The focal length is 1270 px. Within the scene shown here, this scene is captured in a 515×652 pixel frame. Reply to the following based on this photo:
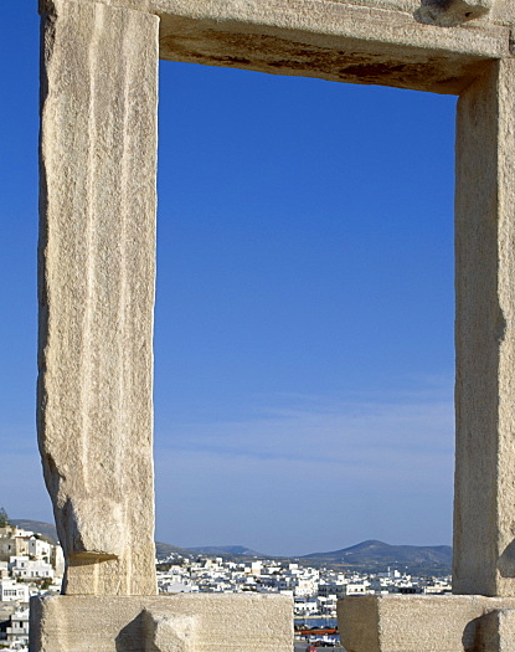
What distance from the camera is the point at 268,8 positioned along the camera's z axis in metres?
7.56

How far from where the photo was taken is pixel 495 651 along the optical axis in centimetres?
739

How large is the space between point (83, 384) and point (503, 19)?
3531mm

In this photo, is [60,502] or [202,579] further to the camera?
[202,579]

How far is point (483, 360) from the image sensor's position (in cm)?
800

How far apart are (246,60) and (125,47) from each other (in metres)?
1.13

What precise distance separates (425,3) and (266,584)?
47088mm

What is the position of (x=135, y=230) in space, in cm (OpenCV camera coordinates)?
(-69, -55, 726)

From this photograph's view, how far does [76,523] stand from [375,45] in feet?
11.1

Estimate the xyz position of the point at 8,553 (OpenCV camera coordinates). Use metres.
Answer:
(-14.03, 12.77, 72.51)

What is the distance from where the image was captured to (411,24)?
7.83 meters

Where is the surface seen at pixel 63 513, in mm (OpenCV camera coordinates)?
(-1060, 1025, 7039)

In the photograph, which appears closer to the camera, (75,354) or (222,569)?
(75,354)

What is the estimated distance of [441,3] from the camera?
26.0ft

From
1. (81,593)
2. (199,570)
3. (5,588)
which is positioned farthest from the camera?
(199,570)

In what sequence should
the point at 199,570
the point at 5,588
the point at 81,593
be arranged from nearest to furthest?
the point at 81,593 → the point at 5,588 → the point at 199,570

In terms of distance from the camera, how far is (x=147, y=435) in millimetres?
7196

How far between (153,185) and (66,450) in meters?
1.58

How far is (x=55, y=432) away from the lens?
7.03m

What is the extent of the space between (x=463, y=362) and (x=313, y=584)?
4766 centimetres

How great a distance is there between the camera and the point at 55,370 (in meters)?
7.05

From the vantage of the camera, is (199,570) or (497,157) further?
(199,570)

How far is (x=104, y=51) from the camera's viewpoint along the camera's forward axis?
728cm
